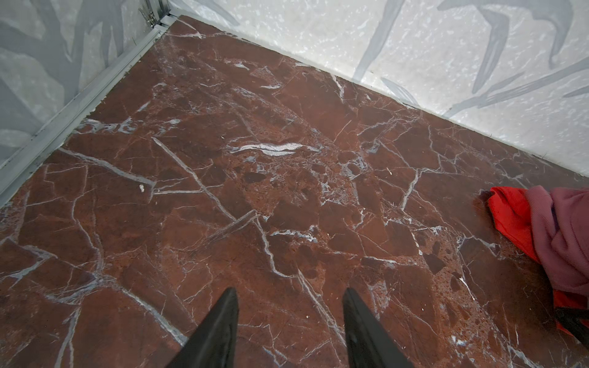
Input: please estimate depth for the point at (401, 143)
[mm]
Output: 345 mm.
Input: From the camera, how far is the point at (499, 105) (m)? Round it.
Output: 0.39 m.
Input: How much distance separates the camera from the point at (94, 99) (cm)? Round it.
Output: 26 cm.
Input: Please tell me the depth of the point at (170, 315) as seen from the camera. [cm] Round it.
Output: 19 cm.
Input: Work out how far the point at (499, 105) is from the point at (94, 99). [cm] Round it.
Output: 66 cm.
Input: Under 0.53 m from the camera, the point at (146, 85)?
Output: Yes.
